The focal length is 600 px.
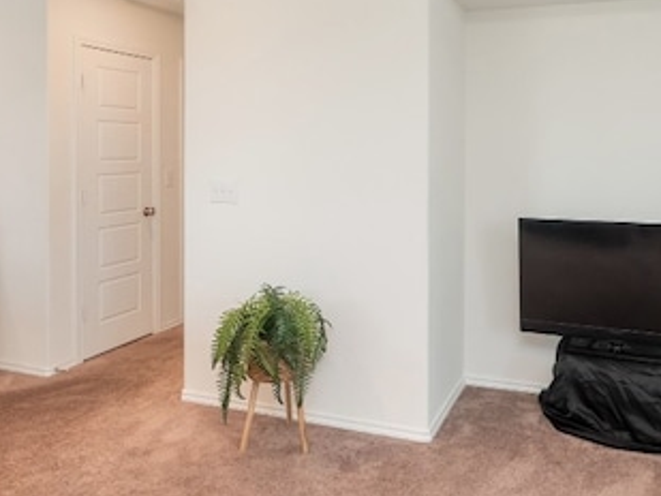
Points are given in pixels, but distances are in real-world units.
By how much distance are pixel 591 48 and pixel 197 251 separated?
8.05 ft

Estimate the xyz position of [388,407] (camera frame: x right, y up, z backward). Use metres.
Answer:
(0.32, -0.77, -3.14)

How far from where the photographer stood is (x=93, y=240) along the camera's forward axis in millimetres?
4369

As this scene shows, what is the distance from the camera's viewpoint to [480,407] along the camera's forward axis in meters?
3.36

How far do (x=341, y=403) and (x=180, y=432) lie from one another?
791mm

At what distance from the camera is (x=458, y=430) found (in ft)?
10.2

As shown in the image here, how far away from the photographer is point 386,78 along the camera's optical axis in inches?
112

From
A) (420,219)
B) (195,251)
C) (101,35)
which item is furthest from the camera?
(101,35)

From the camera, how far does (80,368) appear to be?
14.1 ft

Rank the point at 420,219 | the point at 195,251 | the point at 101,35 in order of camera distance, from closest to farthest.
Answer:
1. the point at 420,219
2. the point at 195,251
3. the point at 101,35

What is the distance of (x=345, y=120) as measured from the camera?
9.76 feet

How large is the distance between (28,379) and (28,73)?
1.89 metres

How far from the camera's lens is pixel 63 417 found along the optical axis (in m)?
3.55

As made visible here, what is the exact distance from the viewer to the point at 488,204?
344 centimetres

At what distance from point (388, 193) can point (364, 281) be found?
464mm

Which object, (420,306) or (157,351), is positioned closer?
(420,306)

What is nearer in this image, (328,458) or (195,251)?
(328,458)

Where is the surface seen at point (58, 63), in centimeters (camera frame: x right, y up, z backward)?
(-167, 120, -396)

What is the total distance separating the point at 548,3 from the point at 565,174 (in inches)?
38.2

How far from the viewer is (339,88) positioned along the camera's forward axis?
2962 millimetres

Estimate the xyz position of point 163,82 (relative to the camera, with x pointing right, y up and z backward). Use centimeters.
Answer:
(-125, 131, -475)

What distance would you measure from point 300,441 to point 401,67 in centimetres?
187
